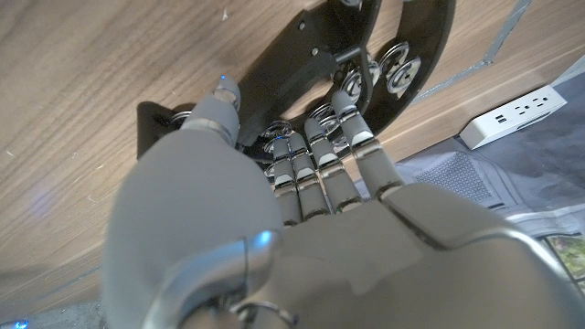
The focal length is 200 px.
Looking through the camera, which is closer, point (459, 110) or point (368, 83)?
point (368, 83)

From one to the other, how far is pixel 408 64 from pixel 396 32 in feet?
0.105

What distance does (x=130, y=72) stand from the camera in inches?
5.31

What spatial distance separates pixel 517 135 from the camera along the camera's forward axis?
1.469 ft

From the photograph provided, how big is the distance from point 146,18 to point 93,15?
2.4cm

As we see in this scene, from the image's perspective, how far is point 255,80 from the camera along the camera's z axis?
14.9 cm

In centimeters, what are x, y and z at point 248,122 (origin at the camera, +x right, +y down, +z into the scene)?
(-2.9, -3.1, 14.8)

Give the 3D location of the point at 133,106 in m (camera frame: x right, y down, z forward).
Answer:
(-0.118, -0.045, 0.156)

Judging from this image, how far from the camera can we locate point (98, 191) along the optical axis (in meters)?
0.230

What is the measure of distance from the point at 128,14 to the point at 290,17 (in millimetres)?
94

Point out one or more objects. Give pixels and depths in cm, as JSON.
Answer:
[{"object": "black tambourine", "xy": [402, 55], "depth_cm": 17.7}]

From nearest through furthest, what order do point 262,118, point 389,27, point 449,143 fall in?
point 262,118, point 389,27, point 449,143

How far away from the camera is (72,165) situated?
0.613 feet

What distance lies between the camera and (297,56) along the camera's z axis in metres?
0.125

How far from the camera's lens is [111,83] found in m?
0.137

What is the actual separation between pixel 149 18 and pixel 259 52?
0.222 ft

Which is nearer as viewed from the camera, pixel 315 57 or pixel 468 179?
pixel 315 57

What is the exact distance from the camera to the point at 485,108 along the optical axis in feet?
1.333
